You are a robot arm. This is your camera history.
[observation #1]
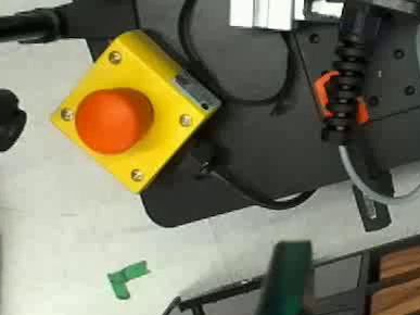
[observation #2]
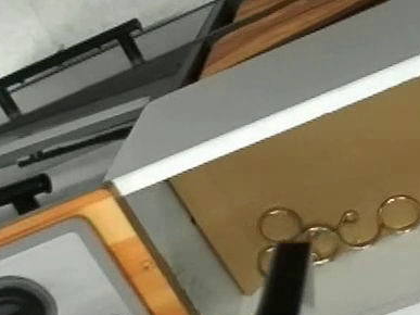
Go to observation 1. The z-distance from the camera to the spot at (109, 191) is 144 cm.
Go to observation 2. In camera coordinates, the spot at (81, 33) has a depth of 117 cm.
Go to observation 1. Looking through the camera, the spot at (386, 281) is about 115 cm away.
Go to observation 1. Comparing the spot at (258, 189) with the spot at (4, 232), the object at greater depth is the spot at (4, 232).
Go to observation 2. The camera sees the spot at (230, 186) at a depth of 62 cm.
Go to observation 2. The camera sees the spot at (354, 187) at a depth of 61 cm.
